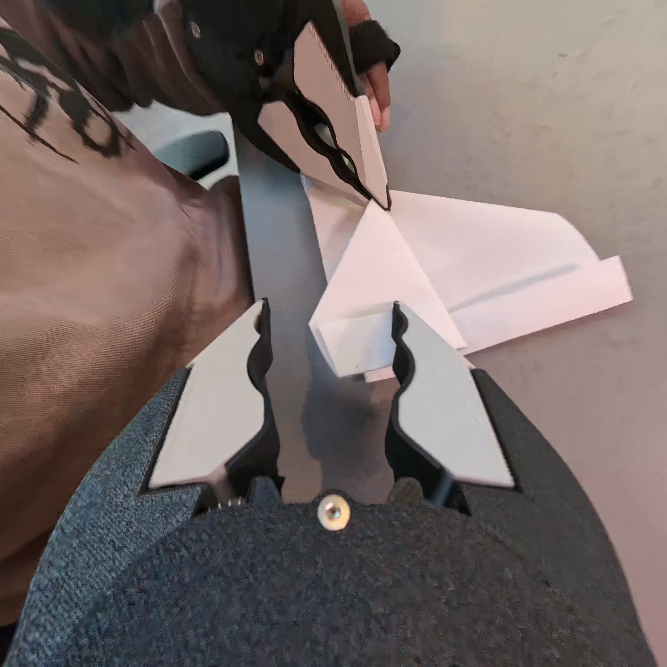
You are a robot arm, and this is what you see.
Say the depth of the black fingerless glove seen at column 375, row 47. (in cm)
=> 16.5 cm
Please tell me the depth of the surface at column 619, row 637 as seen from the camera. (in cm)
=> 4.1 cm
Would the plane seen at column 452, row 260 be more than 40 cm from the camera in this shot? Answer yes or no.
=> no
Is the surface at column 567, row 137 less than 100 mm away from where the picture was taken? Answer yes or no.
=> no
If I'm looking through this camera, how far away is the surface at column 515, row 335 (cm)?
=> 15.4 cm
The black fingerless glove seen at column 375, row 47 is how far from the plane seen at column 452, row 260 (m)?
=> 0.133 m
